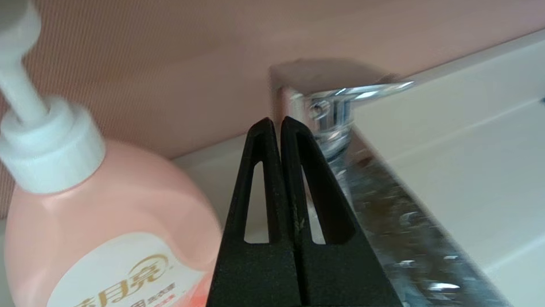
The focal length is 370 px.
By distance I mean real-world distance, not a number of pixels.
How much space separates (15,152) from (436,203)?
0.30 m

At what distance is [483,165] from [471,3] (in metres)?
0.14

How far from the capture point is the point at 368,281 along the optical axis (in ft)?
0.24

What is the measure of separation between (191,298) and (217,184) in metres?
0.08

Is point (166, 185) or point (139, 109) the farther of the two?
point (139, 109)

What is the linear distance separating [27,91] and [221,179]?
15.7 cm

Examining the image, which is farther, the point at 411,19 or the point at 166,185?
the point at 411,19

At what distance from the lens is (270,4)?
22.9 cm

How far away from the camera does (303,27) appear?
0.25 meters

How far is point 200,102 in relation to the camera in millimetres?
250

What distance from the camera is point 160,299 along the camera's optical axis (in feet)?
0.69

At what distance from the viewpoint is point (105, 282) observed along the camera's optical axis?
0.584 feet

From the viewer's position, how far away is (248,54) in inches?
9.60

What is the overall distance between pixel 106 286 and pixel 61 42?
126mm

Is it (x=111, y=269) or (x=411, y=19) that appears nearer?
(x=111, y=269)

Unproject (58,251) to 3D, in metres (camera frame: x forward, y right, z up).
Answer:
(0.154, -0.091, -0.042)

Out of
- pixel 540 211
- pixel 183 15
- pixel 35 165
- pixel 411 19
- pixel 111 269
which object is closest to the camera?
pixel 35 165

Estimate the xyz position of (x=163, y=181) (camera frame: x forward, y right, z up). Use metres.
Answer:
(0.182, -0.053, -0.014)

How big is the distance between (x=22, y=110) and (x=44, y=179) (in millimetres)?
27

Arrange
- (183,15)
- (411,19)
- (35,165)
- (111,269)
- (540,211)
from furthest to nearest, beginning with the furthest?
(540,211) → (411,19) → (183,15) → (111,269) → (35,165)

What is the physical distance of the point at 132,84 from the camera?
8.68 inches

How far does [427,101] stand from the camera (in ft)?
1.05

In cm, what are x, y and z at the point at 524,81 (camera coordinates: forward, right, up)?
(36.1, 23.1, 6.6)
